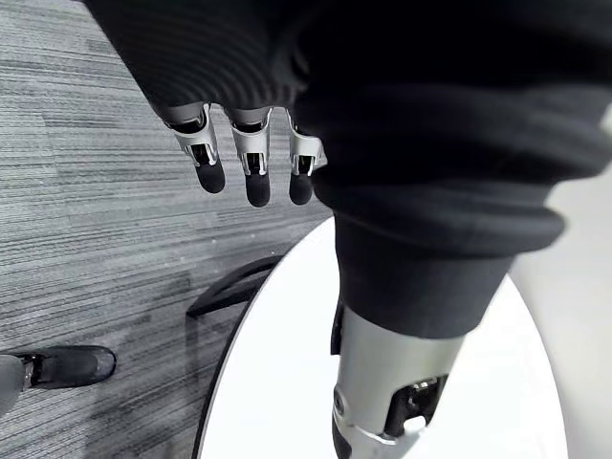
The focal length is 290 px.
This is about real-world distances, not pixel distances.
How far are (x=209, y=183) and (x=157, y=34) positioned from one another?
12.0 cm

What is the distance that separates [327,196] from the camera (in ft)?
0.218

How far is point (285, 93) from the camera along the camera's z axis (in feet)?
0.254

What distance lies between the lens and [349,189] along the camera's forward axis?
0.061m

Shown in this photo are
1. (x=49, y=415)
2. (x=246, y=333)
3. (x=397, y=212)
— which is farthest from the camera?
(x=49, y=415)

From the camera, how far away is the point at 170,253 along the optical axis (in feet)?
2.172

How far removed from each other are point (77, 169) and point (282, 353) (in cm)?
61.7

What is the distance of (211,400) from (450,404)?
368mm

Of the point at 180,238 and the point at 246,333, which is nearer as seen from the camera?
the point at 246,333

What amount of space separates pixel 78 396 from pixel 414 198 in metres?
0.705

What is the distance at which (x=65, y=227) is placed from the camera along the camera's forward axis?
0.573 metres

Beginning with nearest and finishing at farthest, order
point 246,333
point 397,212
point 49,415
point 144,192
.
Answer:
point 397,212 → point 246,333 → point 49,415 → point 144,192

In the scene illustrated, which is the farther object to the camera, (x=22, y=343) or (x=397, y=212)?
(x=22, y=343)

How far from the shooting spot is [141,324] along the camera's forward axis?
1.957 ft

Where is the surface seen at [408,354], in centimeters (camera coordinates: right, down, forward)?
(2.3, 2.8, 7.0)

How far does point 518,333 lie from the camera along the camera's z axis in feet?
2.012

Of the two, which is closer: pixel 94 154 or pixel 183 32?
pixel 183 32

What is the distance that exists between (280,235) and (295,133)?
701 millimetres

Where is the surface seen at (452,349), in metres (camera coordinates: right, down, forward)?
(0.034, 0.027, 0.071)

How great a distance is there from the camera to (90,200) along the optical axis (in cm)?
60.8

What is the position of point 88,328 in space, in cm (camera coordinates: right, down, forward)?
(-42.9, 16.9, 55.0)

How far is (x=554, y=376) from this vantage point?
27.43 inches

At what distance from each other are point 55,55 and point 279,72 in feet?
2.948
